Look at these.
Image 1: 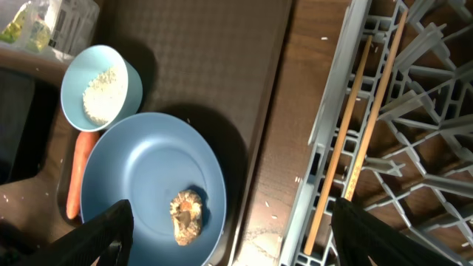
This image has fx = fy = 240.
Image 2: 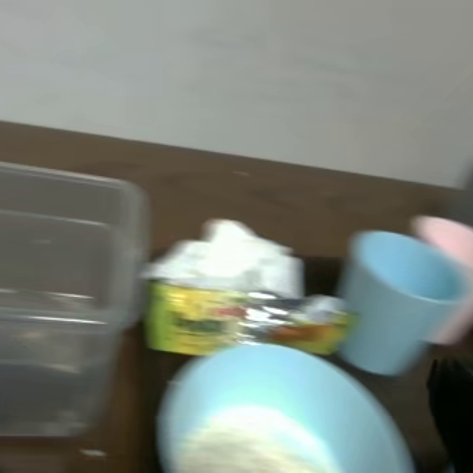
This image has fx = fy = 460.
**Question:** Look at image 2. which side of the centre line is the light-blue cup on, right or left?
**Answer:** Right

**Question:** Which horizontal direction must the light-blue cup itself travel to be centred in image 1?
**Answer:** Right

